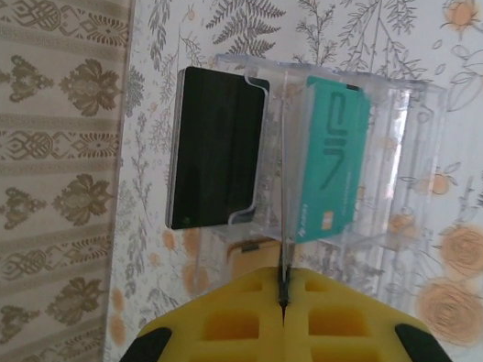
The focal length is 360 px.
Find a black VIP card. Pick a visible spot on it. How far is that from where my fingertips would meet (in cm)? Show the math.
Where the fingertips would meet: pixel (283, 287), depth ≈ 9.4 cm
Black VIP card: pixel (214, 158), depth ≈ 19.6 cm
Ahead = object depth - fingertip depth = 19.6 - 9.4 = 10.2 cm
Right of the fingertips ≈ -3.5 cm
Down from the fingertips ≈ -3.3 cm
Straight-line distance = sqrt(ahead^2 + right^2 + down^2) = sqrt(10.2^2 + (-3.5)^2 + (-3.3)^2) = 11.3 cm
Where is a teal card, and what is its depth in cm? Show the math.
Position in the image: (339, 105)
Opposite edges: (328, 237), (339, 82)
Apparent size = sqrt((339 - 328)^2 + (237 - 82)^2) = 155 px
Physical size ≈ 9.1 cm
Depth = focal length * physical size / apparent size = 360 * 9.1 / 155 = 21.1 cm
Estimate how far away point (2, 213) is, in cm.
38.3
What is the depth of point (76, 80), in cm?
41.4
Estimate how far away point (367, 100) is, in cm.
21.8
